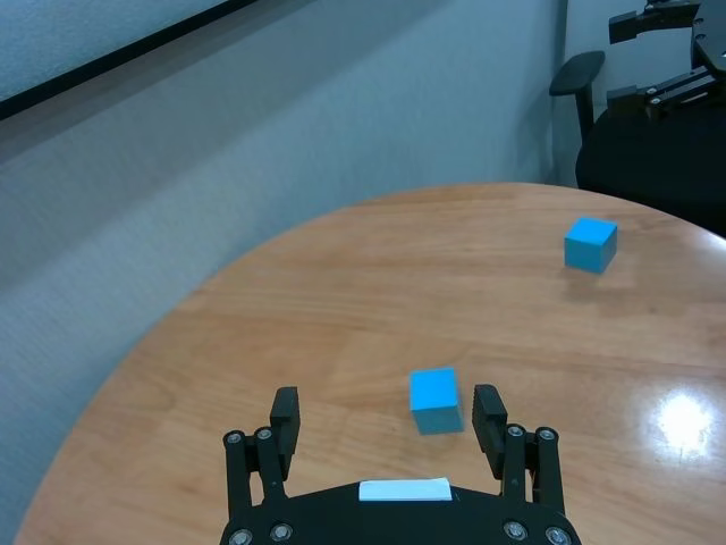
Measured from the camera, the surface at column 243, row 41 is 512 mm away.
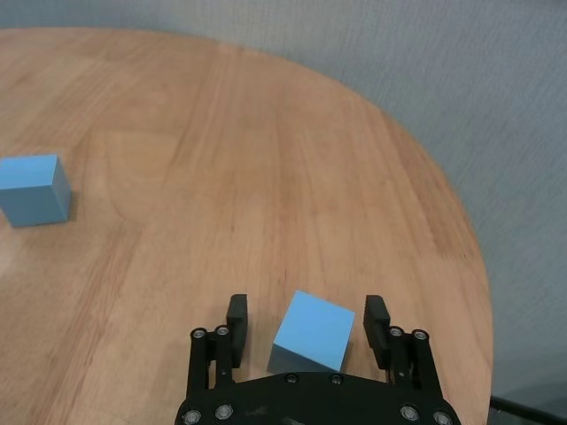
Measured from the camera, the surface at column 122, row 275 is 196 mm away.
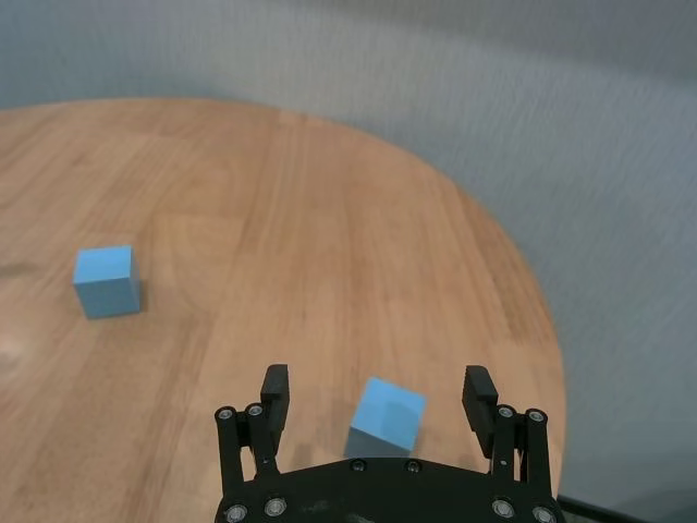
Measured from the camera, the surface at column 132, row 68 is 553 mm away.
